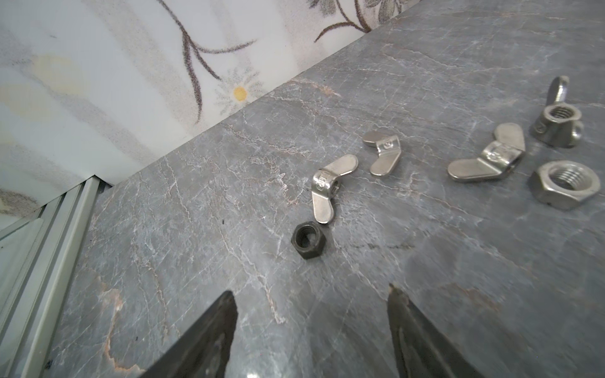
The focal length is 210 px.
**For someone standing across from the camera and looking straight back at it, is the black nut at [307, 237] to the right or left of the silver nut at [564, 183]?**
right

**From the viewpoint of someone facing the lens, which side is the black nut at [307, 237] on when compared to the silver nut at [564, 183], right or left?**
right

